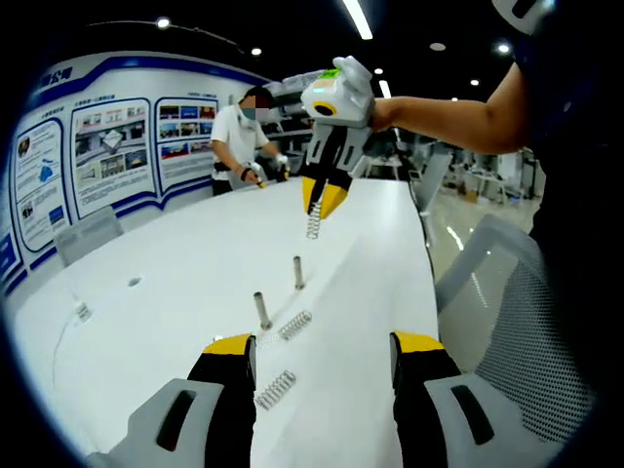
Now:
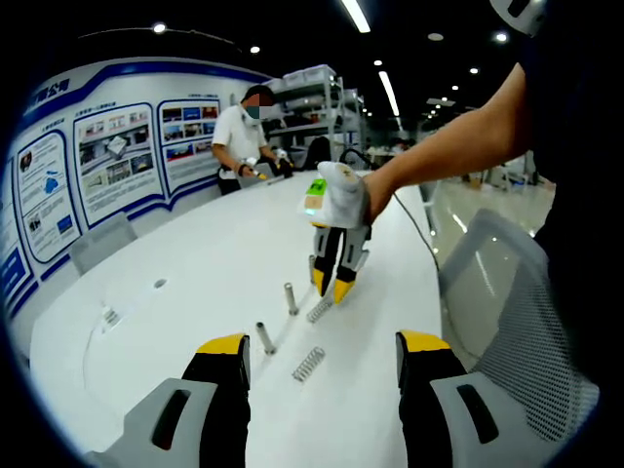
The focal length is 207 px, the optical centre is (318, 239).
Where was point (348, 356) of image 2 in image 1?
[329, 377]
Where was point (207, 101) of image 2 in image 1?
[205, 101]
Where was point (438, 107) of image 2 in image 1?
hidden
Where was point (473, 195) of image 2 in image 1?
[469, 208]
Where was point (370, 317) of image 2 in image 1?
[358, 332]
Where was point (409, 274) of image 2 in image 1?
[402, 284]
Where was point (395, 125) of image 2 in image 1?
[393, 136]
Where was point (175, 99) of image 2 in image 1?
[174, 97]
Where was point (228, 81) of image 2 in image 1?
[228, 82]
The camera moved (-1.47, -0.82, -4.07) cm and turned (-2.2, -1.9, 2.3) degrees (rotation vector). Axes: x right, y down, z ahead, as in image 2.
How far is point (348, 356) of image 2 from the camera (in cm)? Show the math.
In image 1: (329, 377)
Lens distortion: too large to triangulate
Depth ≈ 24.0 cm
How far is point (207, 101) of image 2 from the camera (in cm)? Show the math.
In image 1: (205, 101)
Lens distortion: too large to triangulate
Depth ≈ 190.3 cm
